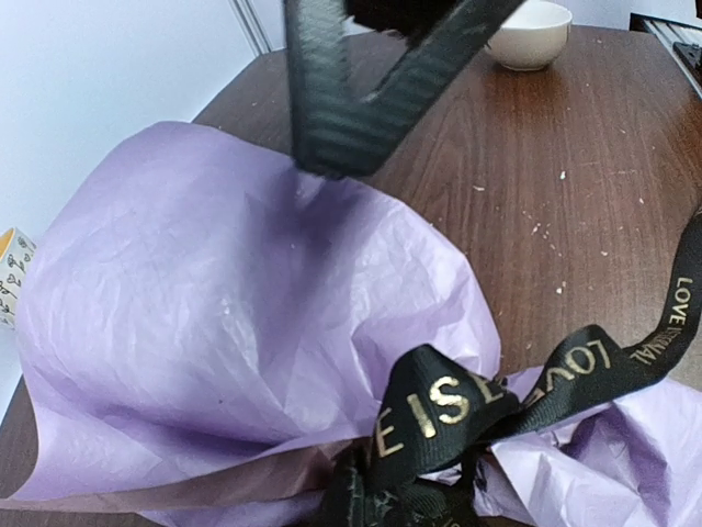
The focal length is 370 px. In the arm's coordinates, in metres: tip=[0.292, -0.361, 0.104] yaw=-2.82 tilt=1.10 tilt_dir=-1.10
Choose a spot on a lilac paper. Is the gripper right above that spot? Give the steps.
Lilac paper: pixel (223, 302)
Going straight down, the gripper lands at: (415, 488)
Error right in the image ≈ -0.040 m
Error up in the image ≈ 0.045 m
Image right, in the arm's axes = (cos(yaw), sin(yaw)) = (cos(-2.82), sin(-2.82)) = (-0.949, -0.316)
Image up, in the arm's axes = (-sin(yaw), cos(yaw)) = (0.316, -0.949)
Move = error right × image right + error up × image up = -0.040 × (-0.949, -0.316) + 0.045 × (0.316, -0.949) = (0.052, -0.030) m
Target = tip + move = (0.292, -0.361) + (0.052, -0.030) = (0.344, -0.391) m
Distance to move = √(0.052² + (-0.030)²) = 0.060 m
Lined up (within 0.02 m)? 0.060 ≥ 0.02, so no
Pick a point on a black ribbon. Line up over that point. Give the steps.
Black ribbon: pixel (442, 414)
Going straight down, the gripper lands at: (415, 488)
Error right in the image ≈ 0.024 m
Error up in the image ≈ 0.006 m
Image right, in the arm's axes = (cos(yaw), sin(yaw)) = (cos(-2.82), sin(-2.82)) = (-0.949, -0.316)
Image up, in the arm's axes = (-sin(yaw), cos(yaw)) = (0.316, -0.949)
Move = error right × image right + error up × image up = 0.024 × (-0.949, -0.316) + 0.006 × (0.316, -0.949) = (-0.021, -0.013) m
Target = tip + move = (0.292, -0.361) + (-0.021, -0.013) = (0.271, -0.374) m
Distance to move = √((-0.021)² + (-0.013)²) = 0.025 m
Lined up already (within 0.02 m)? 0.025 ≥ 0.02, so no
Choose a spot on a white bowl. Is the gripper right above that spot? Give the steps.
White bowl: pixel (532, 37)
Going straight down, the gripper lands at: (415, 488)
Error right in the image ≈ 0.165 m
Error up in the image ≈ 0.351 m
Image right, in the arm's axes = (cos(yaw), sin(yaw)) = (cos(-2.82), sin(-2.82)) = (-0.949, -0.316)
Image up, in the arm's axes = (-sin(yaw), cos(yaw)) = (0.316, -0.949)
Move = error right × image right + error up × image up = 0.165 × (-0.949, -0.316) + 0.351 × (0.316, -0.949) = (-0.046, -0.385) m
Target = tip + move = (0.292, -0.361) + (-0.046, -0.385) = (0.246, -0.746) m
Distance to move = √((-0.046)² + (-0.385)²) = 0.388 m
Lined up (within 0.02 m)? 0.388 ≥ 0.02, so no
